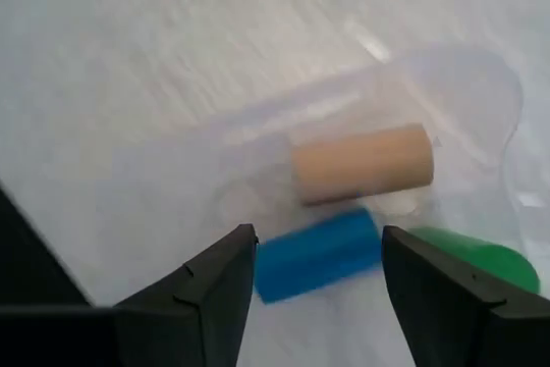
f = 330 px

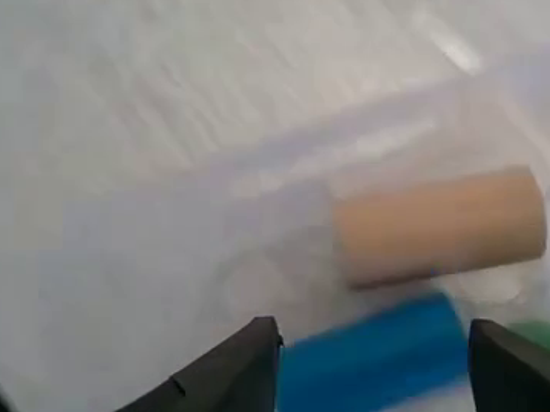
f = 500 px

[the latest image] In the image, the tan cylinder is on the right.
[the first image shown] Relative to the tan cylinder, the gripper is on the left.
